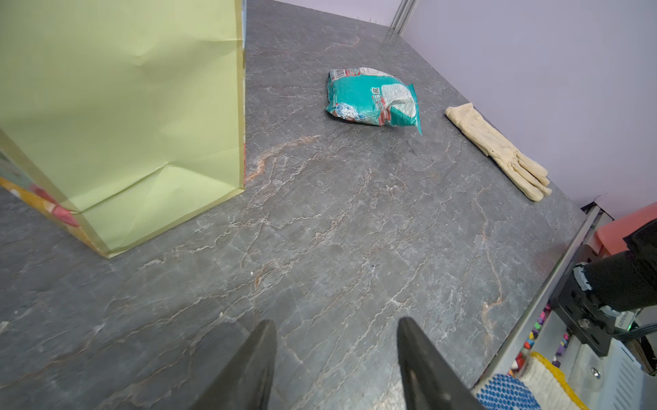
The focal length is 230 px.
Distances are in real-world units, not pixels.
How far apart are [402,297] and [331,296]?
7.4cm

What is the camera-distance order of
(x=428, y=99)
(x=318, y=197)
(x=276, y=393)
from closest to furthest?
1. (x=276, y=393)
2. (x=318, y=197)
3. (x=428, y=99)

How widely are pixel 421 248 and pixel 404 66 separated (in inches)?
19.34

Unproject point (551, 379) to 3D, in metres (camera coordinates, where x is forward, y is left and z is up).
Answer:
(0.224, -0.212, -0.161)

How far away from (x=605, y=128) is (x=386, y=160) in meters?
0.536

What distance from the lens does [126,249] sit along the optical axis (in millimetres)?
166

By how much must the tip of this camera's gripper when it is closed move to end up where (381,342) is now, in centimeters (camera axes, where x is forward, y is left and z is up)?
(10.2, -4.2, -6.1)

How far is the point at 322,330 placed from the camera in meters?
0.185

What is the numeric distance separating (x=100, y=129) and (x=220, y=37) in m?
0.071

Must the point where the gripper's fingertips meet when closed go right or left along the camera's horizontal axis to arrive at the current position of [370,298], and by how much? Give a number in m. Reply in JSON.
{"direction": "right", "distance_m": 0.036}

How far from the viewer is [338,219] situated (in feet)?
0.823

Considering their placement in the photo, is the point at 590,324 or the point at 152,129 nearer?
the point at 152,129

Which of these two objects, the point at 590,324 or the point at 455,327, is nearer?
the point at 455,327

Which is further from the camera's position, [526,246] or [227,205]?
[526,246]

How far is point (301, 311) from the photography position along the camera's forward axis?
18.7 cm

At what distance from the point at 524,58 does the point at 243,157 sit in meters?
0.725

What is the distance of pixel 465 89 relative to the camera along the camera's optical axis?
2.257 feet

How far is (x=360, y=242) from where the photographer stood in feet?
0.800

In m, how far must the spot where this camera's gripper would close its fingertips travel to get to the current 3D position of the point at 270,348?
0.024

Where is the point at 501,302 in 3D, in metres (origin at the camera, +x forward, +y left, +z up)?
(0.267, -0.195, -0.109)

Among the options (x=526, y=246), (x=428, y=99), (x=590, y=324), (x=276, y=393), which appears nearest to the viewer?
(x=276, y=393)

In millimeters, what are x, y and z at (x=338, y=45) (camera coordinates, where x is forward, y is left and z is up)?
(512, -13, 324)

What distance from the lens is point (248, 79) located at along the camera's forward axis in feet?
1.087

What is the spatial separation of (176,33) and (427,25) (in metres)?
0.850

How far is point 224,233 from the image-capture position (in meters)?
0.200

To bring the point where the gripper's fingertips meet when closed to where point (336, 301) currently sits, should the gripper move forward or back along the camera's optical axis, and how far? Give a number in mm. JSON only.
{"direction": "forward", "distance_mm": 107}

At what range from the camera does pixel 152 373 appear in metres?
0.140
